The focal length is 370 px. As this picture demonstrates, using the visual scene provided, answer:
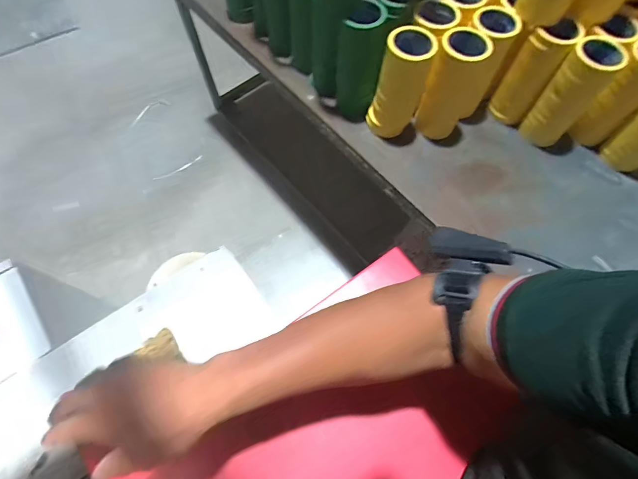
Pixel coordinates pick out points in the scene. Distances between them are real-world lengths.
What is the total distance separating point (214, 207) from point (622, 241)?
4.631 feet

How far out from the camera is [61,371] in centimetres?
58.0

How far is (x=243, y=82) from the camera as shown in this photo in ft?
5.422

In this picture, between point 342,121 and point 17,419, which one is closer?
point 17,419

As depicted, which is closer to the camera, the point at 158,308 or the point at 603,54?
the point at 158,308

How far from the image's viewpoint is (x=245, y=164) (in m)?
1.747

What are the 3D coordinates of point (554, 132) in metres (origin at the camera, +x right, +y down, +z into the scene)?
(0.580, -0.263, 0.906)

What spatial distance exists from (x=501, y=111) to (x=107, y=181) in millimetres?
1634

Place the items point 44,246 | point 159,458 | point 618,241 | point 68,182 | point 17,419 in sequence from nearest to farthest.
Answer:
1. point 159,458
2. point 17,419
3. point 618,241
4. point 44,246
5. point 68,182

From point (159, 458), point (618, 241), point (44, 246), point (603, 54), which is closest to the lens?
point (159, 458)

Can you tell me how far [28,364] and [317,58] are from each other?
86.3cm

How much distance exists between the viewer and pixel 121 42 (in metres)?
1.963

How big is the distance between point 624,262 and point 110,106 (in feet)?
7.441

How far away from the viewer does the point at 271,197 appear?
1.588 m

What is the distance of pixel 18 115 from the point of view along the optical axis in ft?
6.346

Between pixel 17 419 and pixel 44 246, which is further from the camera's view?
pixel 44 246

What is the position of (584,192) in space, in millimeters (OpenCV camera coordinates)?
(667, -118, 923)

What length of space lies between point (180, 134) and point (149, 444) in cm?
173.5

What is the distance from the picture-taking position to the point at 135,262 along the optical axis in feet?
4.764

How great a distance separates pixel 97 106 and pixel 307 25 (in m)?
1.588

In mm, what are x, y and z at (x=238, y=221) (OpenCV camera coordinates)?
(-343, -76, 1560)

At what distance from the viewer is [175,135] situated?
179.8cm

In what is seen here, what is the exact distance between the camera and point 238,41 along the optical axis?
1.114m
